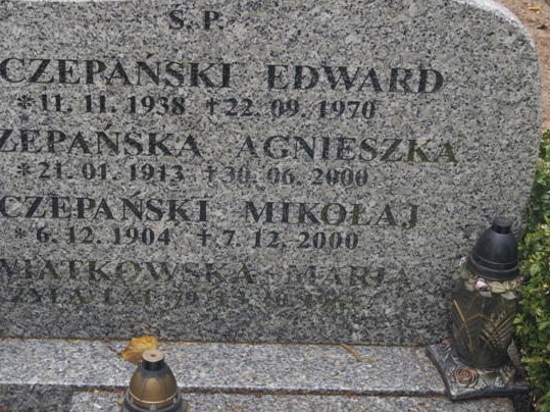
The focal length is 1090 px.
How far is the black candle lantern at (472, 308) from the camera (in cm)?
181.0
